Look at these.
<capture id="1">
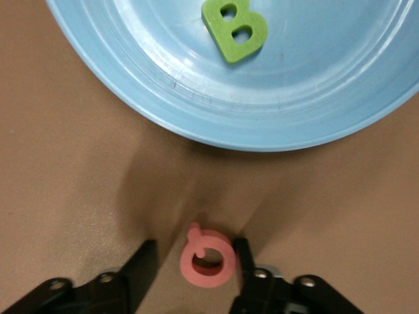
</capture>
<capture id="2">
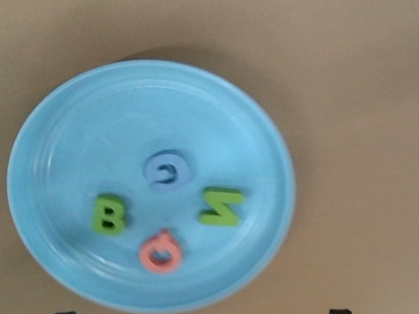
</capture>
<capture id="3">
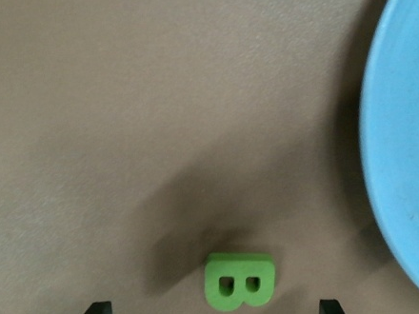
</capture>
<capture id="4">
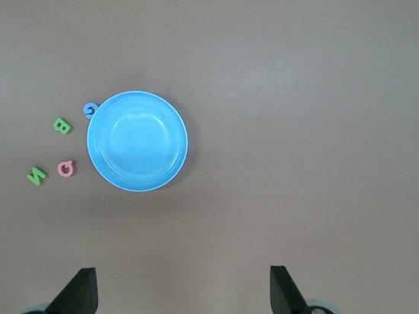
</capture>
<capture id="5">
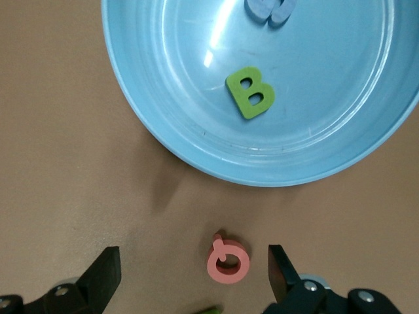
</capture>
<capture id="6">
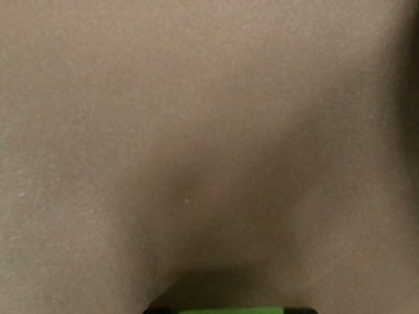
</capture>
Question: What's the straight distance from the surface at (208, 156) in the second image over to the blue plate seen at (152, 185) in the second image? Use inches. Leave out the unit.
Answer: 2

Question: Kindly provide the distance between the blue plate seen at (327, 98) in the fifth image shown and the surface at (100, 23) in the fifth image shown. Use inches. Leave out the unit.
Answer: 6

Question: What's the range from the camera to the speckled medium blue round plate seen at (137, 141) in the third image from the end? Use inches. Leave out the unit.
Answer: 23

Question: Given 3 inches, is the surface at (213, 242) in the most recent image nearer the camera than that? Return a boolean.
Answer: False

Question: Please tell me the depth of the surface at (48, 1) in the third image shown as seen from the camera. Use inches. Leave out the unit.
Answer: 6

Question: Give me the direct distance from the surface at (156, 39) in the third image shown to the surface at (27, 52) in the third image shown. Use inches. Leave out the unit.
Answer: 2

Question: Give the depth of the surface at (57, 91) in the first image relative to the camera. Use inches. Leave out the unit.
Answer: 5

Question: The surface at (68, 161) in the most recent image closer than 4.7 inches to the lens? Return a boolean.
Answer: False

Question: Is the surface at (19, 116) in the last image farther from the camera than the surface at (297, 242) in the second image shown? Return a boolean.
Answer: False

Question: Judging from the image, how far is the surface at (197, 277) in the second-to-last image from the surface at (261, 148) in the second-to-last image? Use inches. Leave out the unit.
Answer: 4

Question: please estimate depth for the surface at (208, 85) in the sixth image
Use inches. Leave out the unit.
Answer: 6

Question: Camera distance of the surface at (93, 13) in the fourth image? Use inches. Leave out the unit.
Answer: 22

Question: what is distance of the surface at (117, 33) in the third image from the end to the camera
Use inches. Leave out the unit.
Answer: 22

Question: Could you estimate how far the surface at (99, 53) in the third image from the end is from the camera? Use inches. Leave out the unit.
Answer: 22

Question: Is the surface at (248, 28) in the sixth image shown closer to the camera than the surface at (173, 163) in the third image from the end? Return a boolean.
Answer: True

